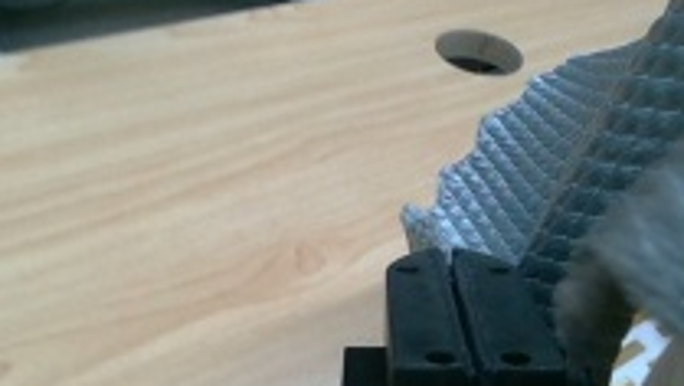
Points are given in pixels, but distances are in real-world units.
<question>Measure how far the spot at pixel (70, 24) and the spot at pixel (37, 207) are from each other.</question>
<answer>approx. 1.473 m</answer>
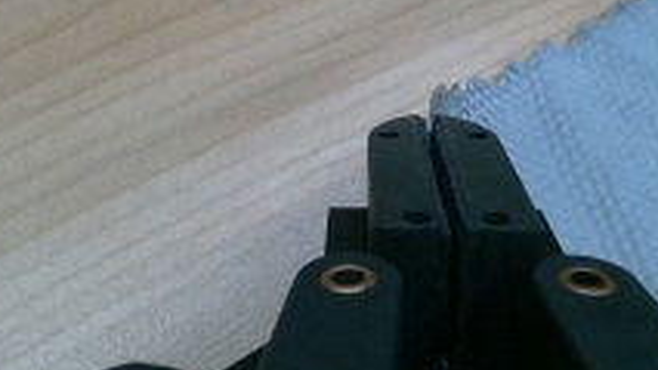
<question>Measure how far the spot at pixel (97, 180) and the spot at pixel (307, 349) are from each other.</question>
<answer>approx. 0.093 m</answer>
